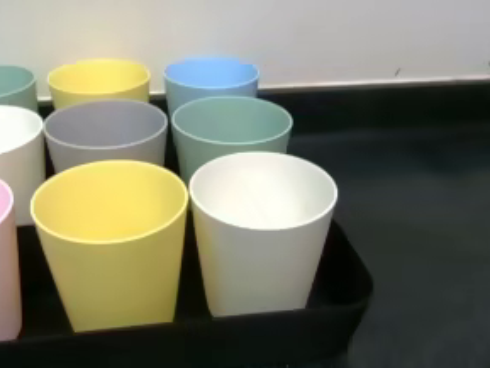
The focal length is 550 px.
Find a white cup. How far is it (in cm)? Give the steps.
Pixel: (263, 195)
Opposite edges: (259, 152), (275, 309)
Apparent size = √((275 - 259)² + (309 - 152)²) = 158 px
Actual size ≈ 8.7 cm
Distance = focal length · actual size / apparent size = 550 · 8.7 / 158 = 30.3 cm
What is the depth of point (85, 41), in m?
0.46
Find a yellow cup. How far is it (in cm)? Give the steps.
Pixel: (109, 206)
Opposite edges: (104, 162), (123, 326)
Apparent size = √((123 - 104)² + (326 - 162)²) = 165 px
Actual size ≈ 8.4 cm
Distance = focal length · actual size / apparent size = 550 · 8.4 / 165 = 28.0 cm
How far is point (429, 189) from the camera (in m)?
0.46
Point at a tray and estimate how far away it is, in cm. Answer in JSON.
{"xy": [53, 360], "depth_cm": 26.4}
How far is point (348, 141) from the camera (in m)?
0.53
